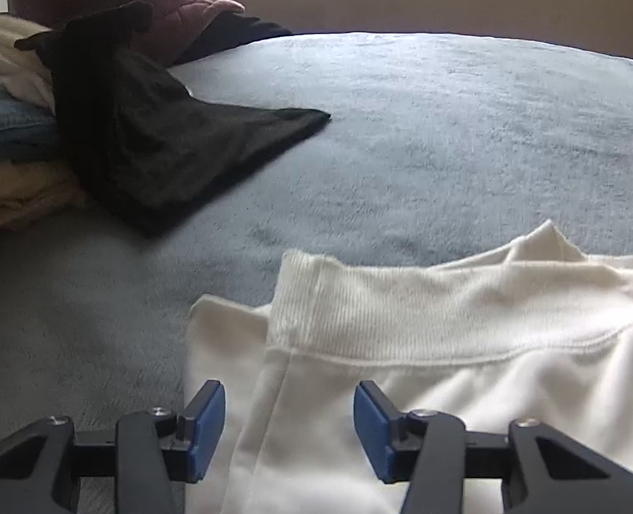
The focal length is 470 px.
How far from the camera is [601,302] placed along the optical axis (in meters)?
0.23

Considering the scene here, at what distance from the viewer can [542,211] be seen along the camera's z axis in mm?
314

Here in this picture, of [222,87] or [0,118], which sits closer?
[0,118]

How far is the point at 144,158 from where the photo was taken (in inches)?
14.28

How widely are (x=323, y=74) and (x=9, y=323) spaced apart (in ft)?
1.54

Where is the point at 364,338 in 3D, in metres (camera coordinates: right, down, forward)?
(0.021, 0.036, 0.205)

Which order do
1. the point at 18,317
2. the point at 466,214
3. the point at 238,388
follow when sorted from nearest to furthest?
1. the point at 238,388
2. the point at 18,317
3. the point at 466,214

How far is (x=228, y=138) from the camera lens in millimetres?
389

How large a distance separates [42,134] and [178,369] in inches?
8.87

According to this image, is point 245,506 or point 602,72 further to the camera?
point 602,72

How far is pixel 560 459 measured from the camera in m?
0.08

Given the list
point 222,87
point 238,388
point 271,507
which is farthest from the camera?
point 222,87

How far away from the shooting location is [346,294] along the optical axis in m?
0.22

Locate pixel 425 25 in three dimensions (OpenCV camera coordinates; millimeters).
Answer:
(367, -763, 1393)

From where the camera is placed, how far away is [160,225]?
1.012 ft

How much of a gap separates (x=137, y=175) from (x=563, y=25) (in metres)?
1.58

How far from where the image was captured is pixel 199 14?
2.422ft

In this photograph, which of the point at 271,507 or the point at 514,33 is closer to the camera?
the point at 271,507

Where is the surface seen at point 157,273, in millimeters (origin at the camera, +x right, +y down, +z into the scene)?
(-95, 9, 270)

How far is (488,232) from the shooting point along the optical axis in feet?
0.95

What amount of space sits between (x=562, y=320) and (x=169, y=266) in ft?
0.73

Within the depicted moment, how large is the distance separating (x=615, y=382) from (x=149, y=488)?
20.0cm

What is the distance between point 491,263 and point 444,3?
1.41 meters
